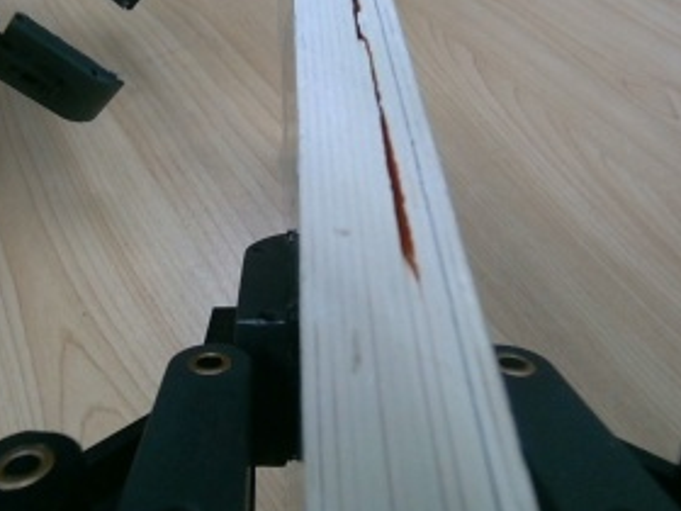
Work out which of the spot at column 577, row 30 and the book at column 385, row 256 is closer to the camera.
book at column 385, row 256
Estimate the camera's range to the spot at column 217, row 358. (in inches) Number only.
3.0
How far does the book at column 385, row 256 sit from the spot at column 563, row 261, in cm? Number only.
15.8
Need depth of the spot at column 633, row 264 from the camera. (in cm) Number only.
21.3
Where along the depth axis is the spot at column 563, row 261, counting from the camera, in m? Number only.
0.212
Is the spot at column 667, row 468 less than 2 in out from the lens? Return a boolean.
false
